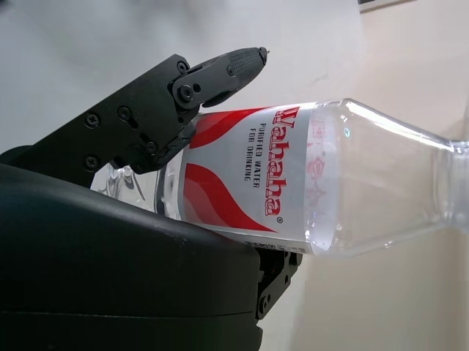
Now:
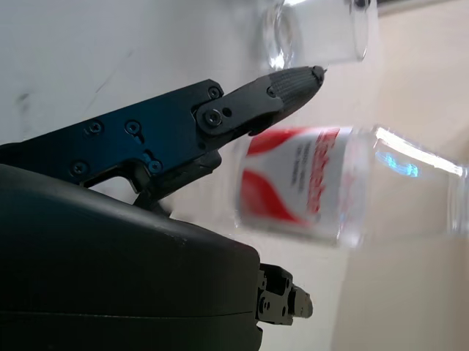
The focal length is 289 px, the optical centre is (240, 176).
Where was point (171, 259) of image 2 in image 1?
on the gripper
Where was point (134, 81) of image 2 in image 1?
out of view
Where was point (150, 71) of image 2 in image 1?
out of view
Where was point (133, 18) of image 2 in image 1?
out of view
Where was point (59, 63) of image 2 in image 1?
out of view
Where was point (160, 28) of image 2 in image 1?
out of view
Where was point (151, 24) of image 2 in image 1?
out of view
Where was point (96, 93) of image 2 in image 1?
out of view
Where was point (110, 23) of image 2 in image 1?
out of view
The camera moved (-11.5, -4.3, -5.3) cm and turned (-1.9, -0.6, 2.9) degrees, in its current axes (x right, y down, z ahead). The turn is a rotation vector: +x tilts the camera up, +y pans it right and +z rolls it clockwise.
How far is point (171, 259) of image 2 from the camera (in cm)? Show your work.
Same point in image 1: it moves with the camera, so can't triangulate
Depth ≈ 6.3 cm
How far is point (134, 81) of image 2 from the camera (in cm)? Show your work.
Same point in image 1: out of view, so can't triangulate
Depth ≈ 15.1 cm
